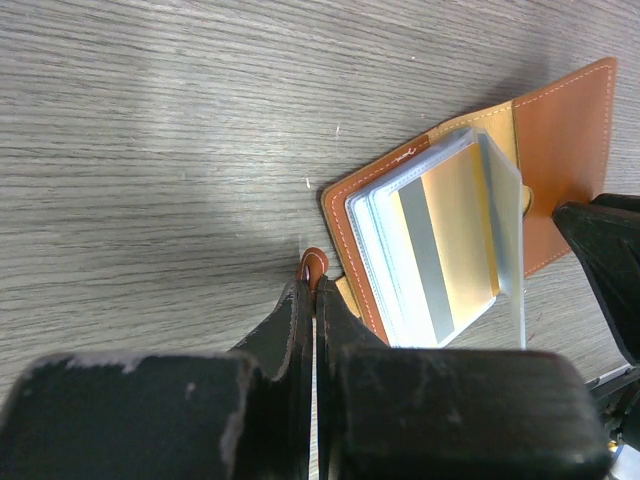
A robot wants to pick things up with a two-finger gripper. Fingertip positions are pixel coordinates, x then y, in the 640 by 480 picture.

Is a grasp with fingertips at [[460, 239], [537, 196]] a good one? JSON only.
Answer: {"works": true}

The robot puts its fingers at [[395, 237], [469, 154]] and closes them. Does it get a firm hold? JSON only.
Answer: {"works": false, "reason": "misses"}

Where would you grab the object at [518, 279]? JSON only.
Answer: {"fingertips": [[479, 233], [521, 212]]}

